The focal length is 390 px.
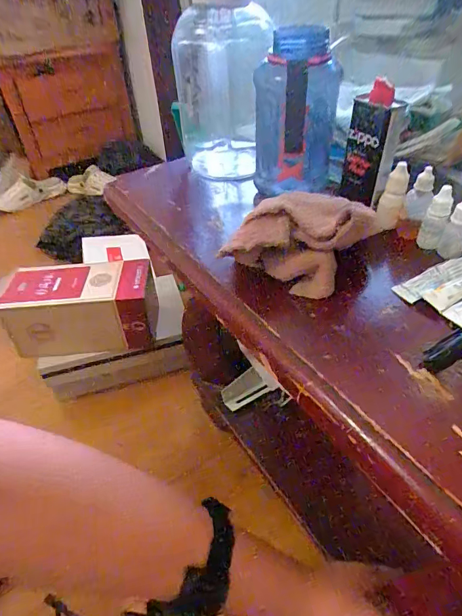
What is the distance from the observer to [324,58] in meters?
0.387

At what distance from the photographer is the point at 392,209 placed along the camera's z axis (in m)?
0.409

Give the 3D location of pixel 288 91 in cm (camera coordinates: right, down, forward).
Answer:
(5.8, -21.8, 39.2)

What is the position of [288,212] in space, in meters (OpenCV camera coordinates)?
(0.049, -0.081, 0.331)

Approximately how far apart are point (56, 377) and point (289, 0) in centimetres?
78.0

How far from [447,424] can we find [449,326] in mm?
92

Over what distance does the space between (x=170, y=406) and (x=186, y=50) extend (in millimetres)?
720

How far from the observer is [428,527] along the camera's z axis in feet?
0.727

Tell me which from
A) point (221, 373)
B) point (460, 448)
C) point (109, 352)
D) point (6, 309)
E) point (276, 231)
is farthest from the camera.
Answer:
point (221, 373)

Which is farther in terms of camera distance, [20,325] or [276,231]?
[20,325]

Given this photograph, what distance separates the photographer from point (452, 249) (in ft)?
1.221

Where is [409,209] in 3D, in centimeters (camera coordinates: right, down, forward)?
(17.8, -9.8, 38.8)

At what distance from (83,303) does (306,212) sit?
53.1cm

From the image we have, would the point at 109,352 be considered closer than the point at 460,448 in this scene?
No

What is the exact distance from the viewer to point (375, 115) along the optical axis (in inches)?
14.55

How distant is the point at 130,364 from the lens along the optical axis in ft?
2.798

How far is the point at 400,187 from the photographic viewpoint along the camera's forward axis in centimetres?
39.6

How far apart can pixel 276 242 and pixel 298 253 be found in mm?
22

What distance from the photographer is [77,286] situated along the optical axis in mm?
764

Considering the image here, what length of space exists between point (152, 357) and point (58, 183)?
102.2 centimetres

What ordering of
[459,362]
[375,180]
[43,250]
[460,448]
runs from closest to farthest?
[460,448], [459,362], [375,180], [43,250]

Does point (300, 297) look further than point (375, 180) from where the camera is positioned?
No

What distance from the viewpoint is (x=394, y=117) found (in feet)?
1.193
